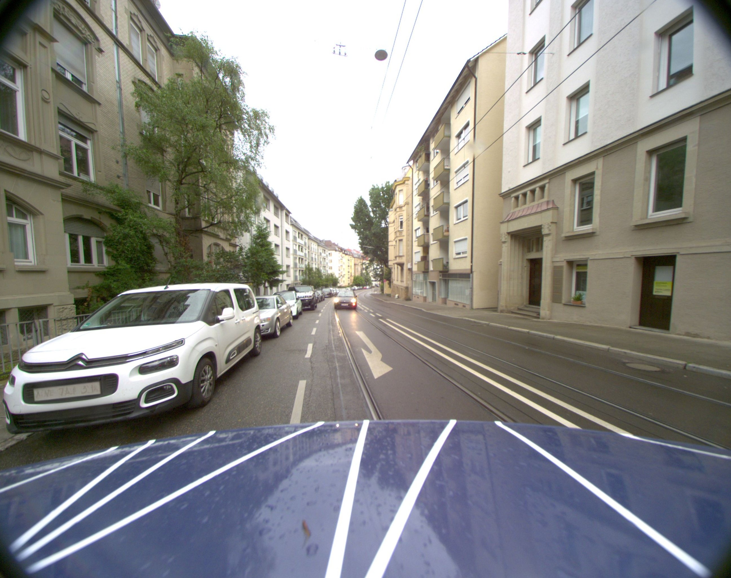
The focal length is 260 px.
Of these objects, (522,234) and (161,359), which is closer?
(161,359)

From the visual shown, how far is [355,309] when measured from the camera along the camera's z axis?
771 inches

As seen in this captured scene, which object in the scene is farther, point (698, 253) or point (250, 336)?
point (698, 253)

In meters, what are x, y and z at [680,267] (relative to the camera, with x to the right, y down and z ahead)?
(8.47, -0.66, 6.93)

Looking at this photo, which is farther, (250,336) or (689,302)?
(689,302)

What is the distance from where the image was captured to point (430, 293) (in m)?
25.5

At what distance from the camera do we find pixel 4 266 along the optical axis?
642cm

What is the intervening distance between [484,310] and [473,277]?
233 centimetres

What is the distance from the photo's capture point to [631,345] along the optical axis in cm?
676

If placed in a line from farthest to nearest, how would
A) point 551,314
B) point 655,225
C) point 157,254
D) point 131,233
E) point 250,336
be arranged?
point 157,254 > point 551,314 > point 131,233 > point 655,225 > point 250,336

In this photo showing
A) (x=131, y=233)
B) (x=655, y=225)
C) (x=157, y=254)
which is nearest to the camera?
(x=655, y=225)

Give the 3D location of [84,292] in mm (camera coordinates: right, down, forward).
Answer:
(-10581, 28, 9615)

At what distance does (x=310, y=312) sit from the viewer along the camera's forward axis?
734 inches

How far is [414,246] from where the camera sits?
101 ft

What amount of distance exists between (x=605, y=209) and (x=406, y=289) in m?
26.3

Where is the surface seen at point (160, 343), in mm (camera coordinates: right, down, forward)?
(-2593, 646, 3216)

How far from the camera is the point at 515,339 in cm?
815

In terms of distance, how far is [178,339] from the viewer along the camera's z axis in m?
3.39

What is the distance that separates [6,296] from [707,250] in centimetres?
1767

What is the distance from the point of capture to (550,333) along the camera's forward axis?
849 centimetres

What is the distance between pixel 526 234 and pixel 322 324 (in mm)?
10764

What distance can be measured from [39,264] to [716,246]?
17919 millimetres

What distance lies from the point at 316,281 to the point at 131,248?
41.6 m
